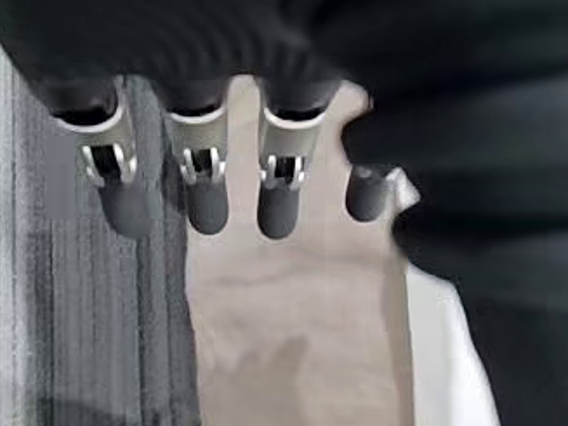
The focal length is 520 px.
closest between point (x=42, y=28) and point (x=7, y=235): point (x=42, y=28)
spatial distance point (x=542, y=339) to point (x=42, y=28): 8.7 cm
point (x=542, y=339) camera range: 7.4 cm
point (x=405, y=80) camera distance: 6.8 cm
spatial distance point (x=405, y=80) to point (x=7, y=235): 63.6 cm
